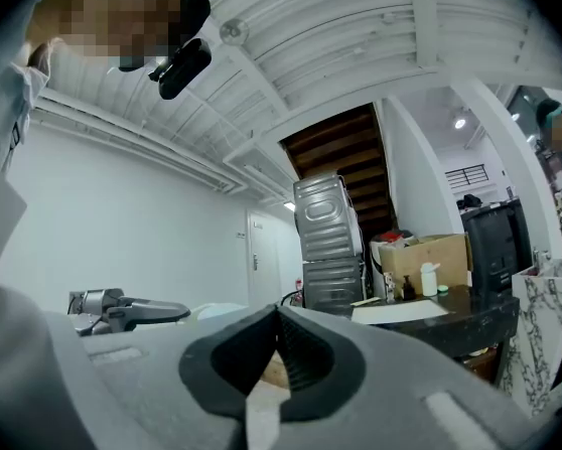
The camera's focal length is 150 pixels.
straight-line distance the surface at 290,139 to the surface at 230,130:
0.86 m.
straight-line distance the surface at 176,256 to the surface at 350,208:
2.22 m.
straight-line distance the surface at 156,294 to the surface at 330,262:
2.04 m.
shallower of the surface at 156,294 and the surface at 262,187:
The surface at 156,294.
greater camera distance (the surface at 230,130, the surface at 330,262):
The surface at 230,130.
